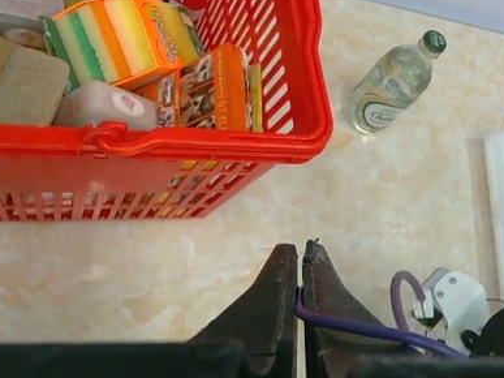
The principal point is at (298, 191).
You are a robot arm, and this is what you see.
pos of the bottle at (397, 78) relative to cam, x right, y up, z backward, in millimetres 113, 128, -579
